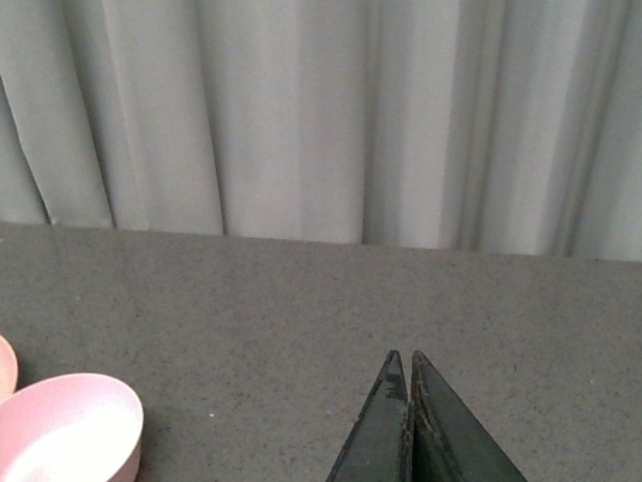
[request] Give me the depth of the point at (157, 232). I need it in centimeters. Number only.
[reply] 71.4
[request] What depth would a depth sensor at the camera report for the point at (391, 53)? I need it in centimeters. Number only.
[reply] 59.3
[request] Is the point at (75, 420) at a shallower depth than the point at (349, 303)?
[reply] Yes
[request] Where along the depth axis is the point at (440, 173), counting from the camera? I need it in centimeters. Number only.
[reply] 63.6
